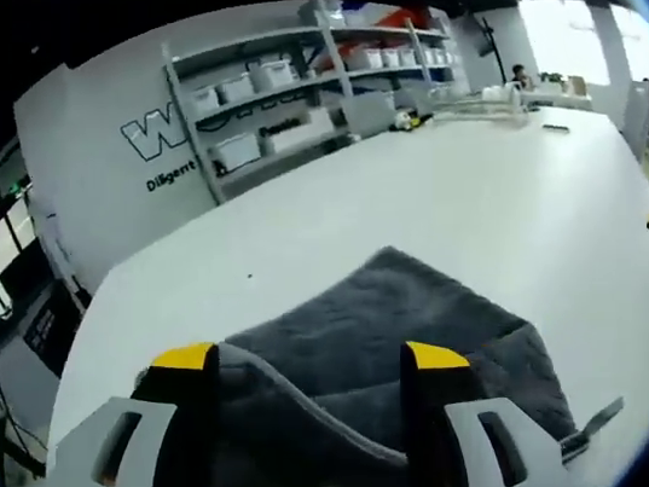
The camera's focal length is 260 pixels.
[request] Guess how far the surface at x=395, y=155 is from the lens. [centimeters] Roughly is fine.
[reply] Approximately 76 cm
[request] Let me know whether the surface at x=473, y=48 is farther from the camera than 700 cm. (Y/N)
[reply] N
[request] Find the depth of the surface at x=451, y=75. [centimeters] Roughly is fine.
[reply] Approximately 360 cm
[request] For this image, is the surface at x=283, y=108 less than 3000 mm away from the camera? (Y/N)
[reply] Y
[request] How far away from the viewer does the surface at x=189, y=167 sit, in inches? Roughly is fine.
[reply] Approximately 86 in
